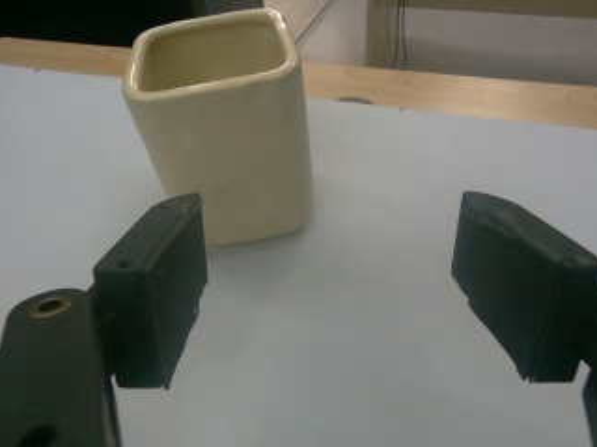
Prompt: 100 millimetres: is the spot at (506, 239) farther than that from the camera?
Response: no

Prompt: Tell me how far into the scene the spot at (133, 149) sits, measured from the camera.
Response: 333 millimetres

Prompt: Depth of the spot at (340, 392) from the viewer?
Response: 189 millimetres

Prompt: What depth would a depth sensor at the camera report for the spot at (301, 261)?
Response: 242 millimetres

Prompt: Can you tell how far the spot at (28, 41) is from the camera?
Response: 563 millimetres

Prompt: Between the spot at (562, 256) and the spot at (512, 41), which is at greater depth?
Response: the spot at (512, 41)

